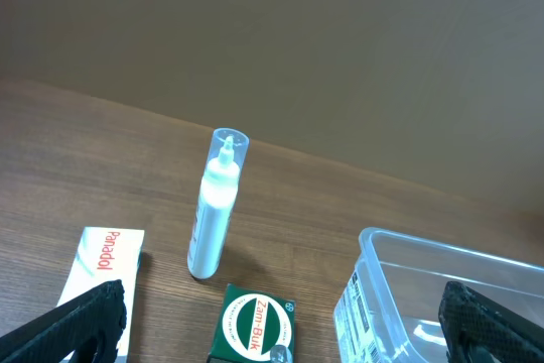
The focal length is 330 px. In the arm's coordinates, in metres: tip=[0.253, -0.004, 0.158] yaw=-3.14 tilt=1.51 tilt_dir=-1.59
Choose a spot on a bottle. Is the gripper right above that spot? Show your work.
Bottle: pixel (229, 145)
Where the gripper would land: below the image
Offset right in the image ≈ -0.035 m
Offset up in the image ≈ 0.169 m
Image right, in the arm's axes = (cos(yaw), sin(yaw)) = (cos(-3.14), sin(-3.14)) = (-1.000, -0.002)
Image up, in the arm's axes = (-sin(yaw), cos(yaw)) = (0.002, -1.000)
Move = offset right × image right + offset up × image up = -0.035 × (-1.000, -0.002) + 0.169 × (0.002, -1.000) = (0.035, -0.169) m
Goal = tip + move = (0.253, -0.004) + (0.035, -0.169) = (0.288, -0.173) m
Distance to move = √(0.035² + (-0.169)²) = 0.173 m
Lined up (within 0.02 m)? 0.173 ≥ 0.02, so no
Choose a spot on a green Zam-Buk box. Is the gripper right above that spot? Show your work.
Green Zam-Buk box: pixel (256, 326)
Where the gripper would land: below the image
Offset right in the image ≈ 0.022 m
Offset up in the image ≈ 0.098 m
Image right, in the arm's axes = (cos(yaw), sin(yaw)) = (cos(-3.14), sin(-3.14)) = (-1.000, -0.002)
Image up, in the arm's axes = (-sin(yaw), cos(yaw)) = (0.002, -1.000)
Move = offset right × image right + offset up × image up = 0.022 × (-1.000, -0.002) + 0.098 × (0.002, -1.000) = (-0.022, -0.098) m
Goal = tip + move = (0.253, -0.004) + (-0.022, -0.098) = (0.231, -0.102) m
Distance to move = √((-0.022)² + (-0.098)²) = 0.100 m
Lined up (within 0.02 m)? 0.100 ≥ 0.02, so no
